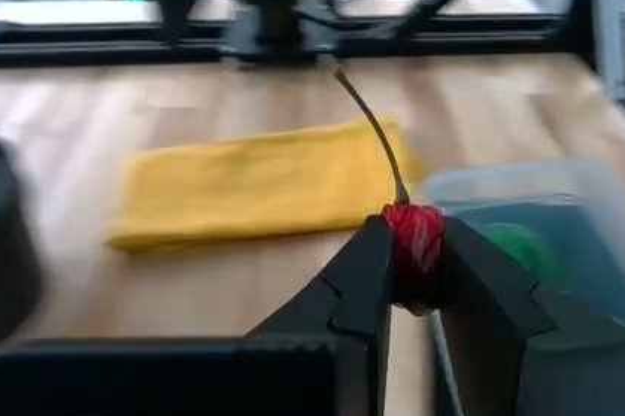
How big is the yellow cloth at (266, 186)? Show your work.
Actual size ~ 21.2 cm
Endpoints: (122, 208), (389, 169)
Apparent size = sqrt((389 - 122)**2 + (208 - 169)**2) = 270 px
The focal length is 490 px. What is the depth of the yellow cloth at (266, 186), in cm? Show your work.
Depth = focal length * actual size / apparent size = 490 * 21.2 / 270 = 38.5 cm
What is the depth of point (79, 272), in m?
0.341
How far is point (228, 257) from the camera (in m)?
0.354
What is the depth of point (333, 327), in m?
0.060
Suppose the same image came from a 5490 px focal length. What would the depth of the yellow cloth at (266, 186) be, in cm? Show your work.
Depth = focal length * actual size / apparent size = 5490 * 21.2 / 270 = 431.1 cm
